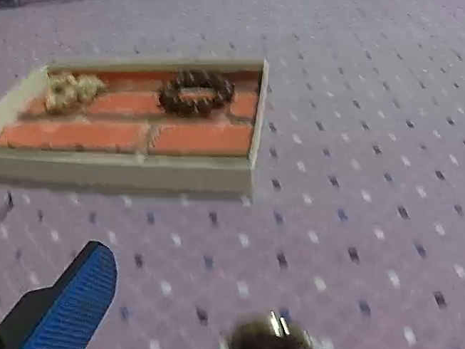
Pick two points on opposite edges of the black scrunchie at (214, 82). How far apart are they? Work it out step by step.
True size ≈ 9.2 cm
Edge pixels: (159, 93), (233, 93)
Apparent size = 233 - 159 = 74 px
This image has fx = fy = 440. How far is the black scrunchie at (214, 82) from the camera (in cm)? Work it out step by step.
Depth = focal length · true size / apparent size = 440 · 9.2 / 74 = 54.7 cm
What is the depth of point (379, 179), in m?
0.410
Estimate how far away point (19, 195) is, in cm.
36.5
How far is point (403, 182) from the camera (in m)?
0.406
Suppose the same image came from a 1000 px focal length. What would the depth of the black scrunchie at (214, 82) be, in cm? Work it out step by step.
Depth = focal length · true size / apparent size = 1000 · 9.2 / 74 = 124.3 cm
